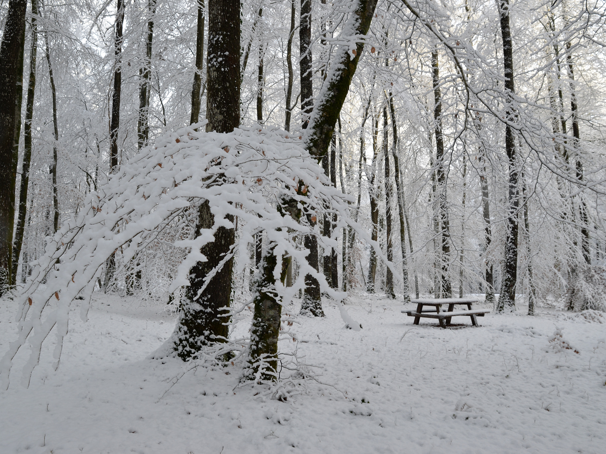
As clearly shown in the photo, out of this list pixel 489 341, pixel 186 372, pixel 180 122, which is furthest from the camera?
pixel 180 122

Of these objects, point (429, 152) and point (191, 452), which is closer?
point (191, 452)

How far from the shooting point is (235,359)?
12.9 ft

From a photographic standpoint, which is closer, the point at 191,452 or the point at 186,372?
the point at 191,452

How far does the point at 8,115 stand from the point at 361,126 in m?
12.2

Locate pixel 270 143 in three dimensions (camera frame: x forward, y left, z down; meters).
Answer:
(2.30, 0.22, -0.56)

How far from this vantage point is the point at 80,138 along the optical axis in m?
14.4

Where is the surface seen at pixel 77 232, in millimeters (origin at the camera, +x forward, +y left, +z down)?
(1964, 1312, 35)

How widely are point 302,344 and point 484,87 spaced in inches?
189

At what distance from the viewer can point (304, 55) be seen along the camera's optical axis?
211 inches

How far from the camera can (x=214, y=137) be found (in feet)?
7.00

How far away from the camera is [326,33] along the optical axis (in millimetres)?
5049

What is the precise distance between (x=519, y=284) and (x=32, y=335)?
15.5 meters

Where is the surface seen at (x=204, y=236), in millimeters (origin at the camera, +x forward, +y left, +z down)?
(1399, 405, 38)

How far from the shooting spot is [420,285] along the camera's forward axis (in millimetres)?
20214

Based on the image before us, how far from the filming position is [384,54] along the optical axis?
4.65 m

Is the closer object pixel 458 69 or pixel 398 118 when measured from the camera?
pixel 458 69

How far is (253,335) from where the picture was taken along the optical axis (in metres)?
3.75

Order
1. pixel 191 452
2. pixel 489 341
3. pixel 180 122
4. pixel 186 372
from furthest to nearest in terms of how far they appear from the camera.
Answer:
pixel 180 122 → pixel 489 341 → pixel 186 372 → pixel 191 452

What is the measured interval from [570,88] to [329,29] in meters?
12.6

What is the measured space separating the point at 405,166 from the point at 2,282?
995cm

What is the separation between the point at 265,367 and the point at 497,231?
11.0 m

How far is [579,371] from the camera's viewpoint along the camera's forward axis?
4.97 m
